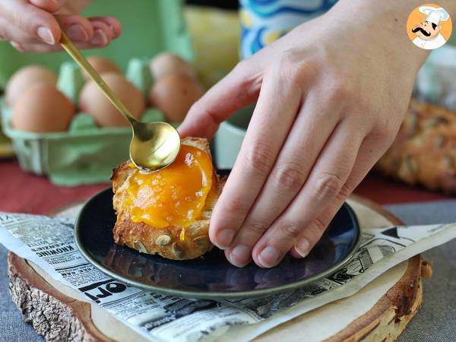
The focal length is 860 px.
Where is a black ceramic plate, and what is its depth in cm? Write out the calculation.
Position in the image: (209, 264)
Endpoints: (79, 248), (341, 264)
Apparent size = sqrt((341 - 79)^2 + (264 - 248)^2) = 262 px
Actual size: about 12.7 cm
Depth = focal length * actual size / apparent size = 860 * 12.7 / 262 = 41.7 cm
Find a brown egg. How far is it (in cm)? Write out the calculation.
Position in the image: (104, 105)
Endpoints: (79, 101), (144, 100)
Apparent size = sqrt((144 - 79)^2 + (101 - 100)^2) = 65 px
Actual size: about 4.8 cm
Depth = focal length * actual size / apparent size = 860 * 4.8 / 65 = 63.5 cm
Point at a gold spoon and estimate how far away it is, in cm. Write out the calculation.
Position in the image: (145, 134)
Endpoints: (61, 32), (169, 163)
Apparent size = sqrt((169 - 61)^2 + (163 - 32)^2) = 170 px
Actual size: about 8.9 cm
Depth = focal length * actual size / apparent size = 860 * 8.9 / 170 = 45.0 cm
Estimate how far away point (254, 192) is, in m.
0.393
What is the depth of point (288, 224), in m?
0.401
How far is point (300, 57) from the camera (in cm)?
39.2
